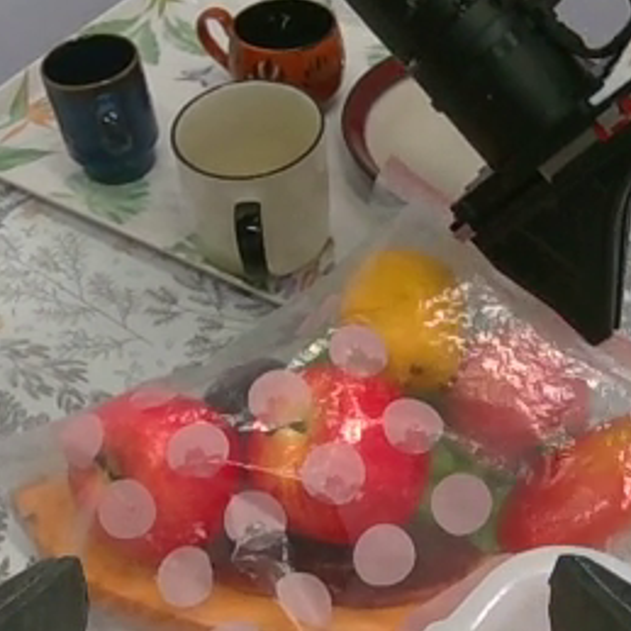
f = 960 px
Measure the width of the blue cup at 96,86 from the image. 6.2 cm
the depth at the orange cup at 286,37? 67.4 cm
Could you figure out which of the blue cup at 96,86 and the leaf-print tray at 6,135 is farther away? the leaf-print tray
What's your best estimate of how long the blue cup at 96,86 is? 9.6 cm
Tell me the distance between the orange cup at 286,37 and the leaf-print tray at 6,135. 21.9 cm
